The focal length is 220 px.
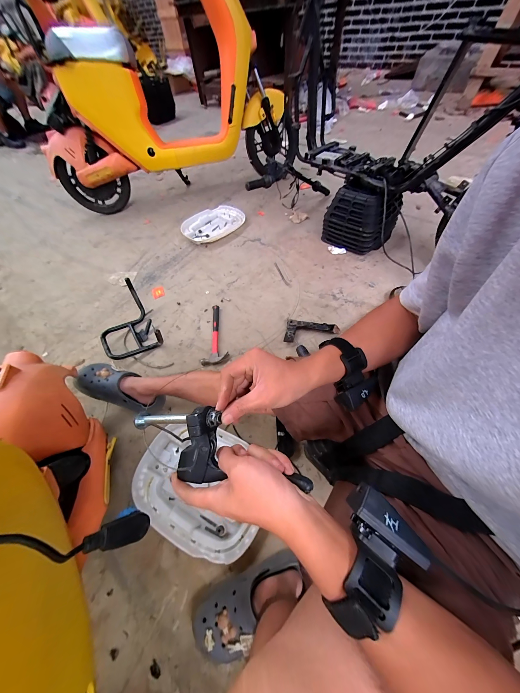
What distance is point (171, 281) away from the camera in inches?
41.83

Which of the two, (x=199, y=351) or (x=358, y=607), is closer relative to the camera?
(x=358, y=607)

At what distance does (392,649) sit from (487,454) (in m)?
0.16

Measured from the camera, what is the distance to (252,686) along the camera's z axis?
17.0 cm

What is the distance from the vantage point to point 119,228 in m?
1.34

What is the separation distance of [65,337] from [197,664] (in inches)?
42.58

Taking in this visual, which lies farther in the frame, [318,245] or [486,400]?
[318,245]

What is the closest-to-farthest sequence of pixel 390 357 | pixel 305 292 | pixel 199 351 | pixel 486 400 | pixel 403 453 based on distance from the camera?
pixel 486 400
pixel 403 453
pixel 390 357
pixel 199 351
pixel 305 292

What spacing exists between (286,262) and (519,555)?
1061mm

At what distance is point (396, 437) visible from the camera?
1.032 ft

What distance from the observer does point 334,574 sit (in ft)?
0.57

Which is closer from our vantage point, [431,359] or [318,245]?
[431,359]

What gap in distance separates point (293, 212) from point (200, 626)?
157.6cm

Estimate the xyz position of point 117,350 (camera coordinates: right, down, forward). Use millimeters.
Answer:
(-573, 13, 895)

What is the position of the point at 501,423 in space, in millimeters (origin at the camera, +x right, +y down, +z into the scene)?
(216, 69, 202)

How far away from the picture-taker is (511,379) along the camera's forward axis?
19.9 cm

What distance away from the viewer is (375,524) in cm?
20.1

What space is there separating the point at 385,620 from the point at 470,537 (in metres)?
0.17

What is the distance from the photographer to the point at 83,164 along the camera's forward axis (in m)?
1.20

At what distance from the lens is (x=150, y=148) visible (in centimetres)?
122.4

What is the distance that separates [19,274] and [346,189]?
165.5 centimetres

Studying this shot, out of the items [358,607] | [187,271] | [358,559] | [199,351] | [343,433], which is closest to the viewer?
[358,607]

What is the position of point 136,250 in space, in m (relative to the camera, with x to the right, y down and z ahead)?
(-0.673, -0.522, 1.214)
